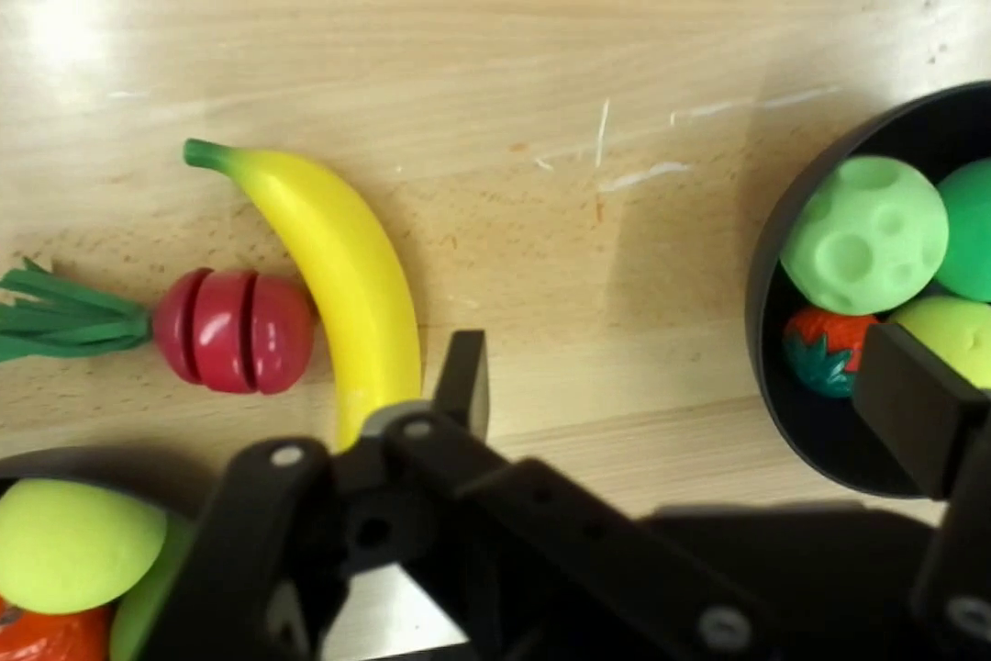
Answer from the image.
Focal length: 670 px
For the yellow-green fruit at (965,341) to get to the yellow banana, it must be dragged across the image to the left.
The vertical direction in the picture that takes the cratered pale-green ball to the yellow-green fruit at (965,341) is down.
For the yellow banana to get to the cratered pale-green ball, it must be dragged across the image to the right.
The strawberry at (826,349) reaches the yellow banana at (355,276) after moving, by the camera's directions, 0.194 m to the left, 0.029 m up and 0.032 m back.
